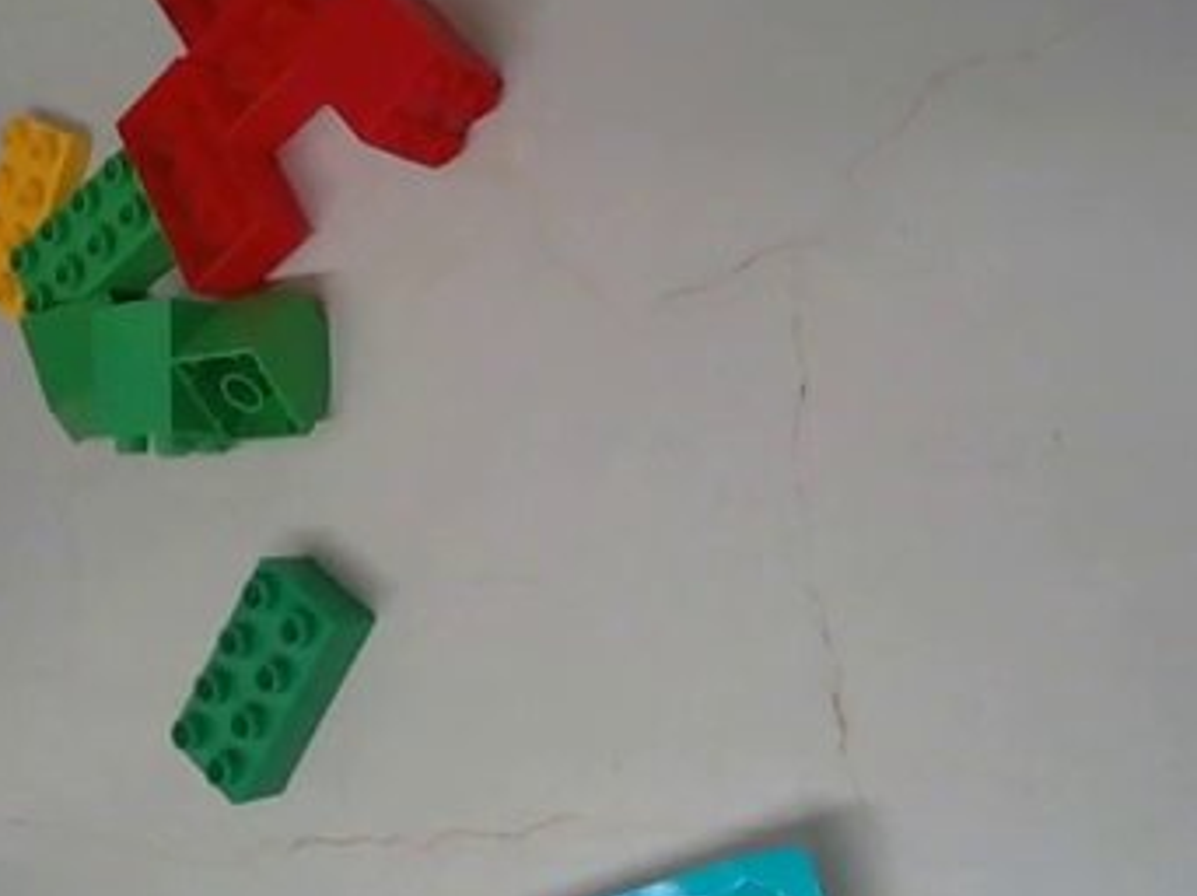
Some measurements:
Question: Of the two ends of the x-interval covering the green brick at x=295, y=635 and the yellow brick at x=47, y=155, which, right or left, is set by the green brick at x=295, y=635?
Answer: Right.

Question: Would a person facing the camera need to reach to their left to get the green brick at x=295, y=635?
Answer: No.

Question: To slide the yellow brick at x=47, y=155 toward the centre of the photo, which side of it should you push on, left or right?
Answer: Left.

